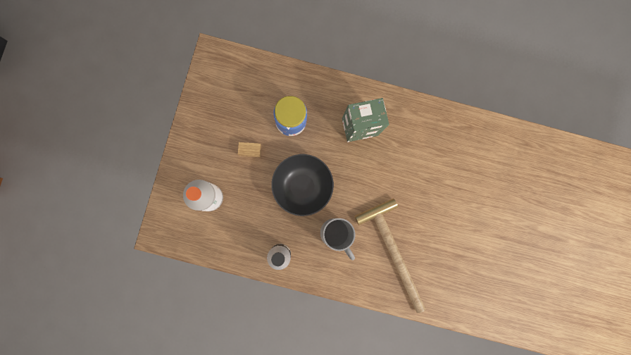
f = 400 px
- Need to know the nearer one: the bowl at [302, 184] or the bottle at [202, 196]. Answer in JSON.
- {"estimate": "bottle"}
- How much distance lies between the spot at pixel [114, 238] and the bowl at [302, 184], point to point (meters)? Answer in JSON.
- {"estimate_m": 1.225}
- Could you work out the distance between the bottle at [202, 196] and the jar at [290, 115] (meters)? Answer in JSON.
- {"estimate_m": 0.275}
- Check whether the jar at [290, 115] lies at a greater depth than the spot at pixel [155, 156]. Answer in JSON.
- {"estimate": false}
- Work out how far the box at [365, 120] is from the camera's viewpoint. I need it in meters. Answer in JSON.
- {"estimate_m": 0.935}
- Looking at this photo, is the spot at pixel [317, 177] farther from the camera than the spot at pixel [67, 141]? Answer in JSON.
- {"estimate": false}
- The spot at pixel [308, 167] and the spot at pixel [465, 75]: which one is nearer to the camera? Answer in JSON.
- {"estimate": "spot at pixel [308, 167]"}
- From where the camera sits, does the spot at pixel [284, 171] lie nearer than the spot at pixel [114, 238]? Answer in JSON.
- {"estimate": true}
